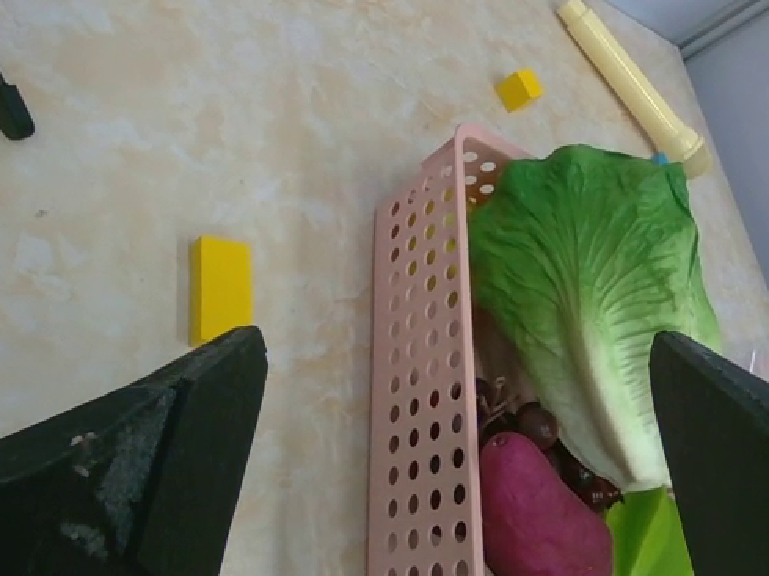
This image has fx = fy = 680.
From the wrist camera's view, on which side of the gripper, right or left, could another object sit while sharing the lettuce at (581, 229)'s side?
Right.
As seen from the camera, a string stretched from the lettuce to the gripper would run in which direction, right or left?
Left.
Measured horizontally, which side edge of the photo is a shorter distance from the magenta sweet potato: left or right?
Right.
